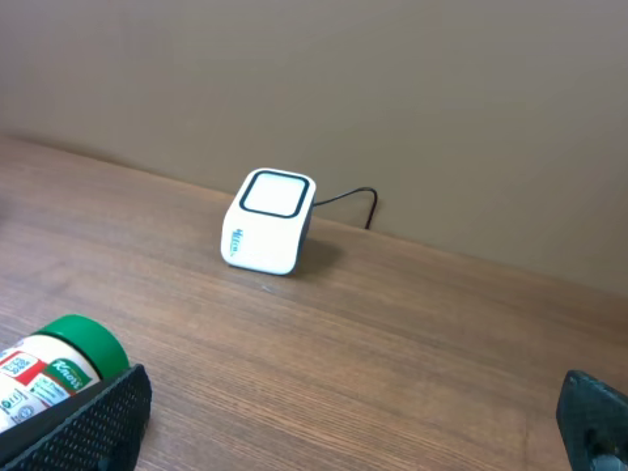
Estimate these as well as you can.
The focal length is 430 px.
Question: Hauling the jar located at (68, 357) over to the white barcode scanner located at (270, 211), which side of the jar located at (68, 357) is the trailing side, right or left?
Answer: Left

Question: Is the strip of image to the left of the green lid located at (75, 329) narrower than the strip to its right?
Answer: Yes

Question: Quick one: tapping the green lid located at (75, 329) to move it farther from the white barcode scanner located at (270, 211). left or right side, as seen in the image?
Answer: Right

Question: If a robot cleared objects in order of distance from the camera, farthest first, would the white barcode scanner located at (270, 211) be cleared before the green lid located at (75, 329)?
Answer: Yes

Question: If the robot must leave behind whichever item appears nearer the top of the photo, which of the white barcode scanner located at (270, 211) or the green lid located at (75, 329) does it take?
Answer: The green lid

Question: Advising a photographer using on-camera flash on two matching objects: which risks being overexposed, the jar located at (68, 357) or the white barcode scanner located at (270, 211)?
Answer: The jar

